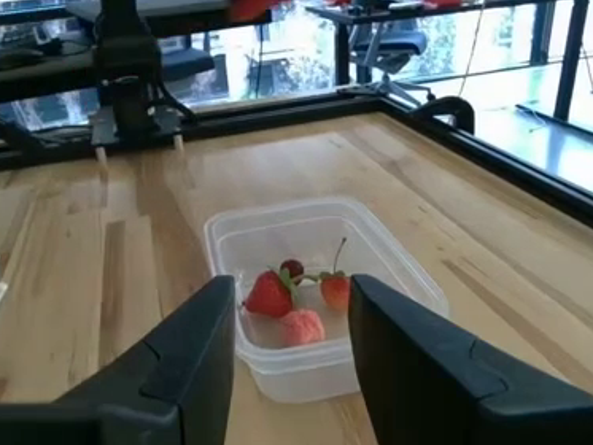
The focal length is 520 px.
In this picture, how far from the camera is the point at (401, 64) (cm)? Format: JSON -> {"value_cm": 339.6}
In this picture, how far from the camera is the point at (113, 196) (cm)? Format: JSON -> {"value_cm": 56.7}
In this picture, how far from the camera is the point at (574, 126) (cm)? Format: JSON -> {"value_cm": 298.6}
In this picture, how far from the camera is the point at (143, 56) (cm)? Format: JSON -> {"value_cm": 66.2}
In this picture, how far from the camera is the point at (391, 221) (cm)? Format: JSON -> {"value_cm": 48.6}
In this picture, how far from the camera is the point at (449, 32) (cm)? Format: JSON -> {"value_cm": 345.3}
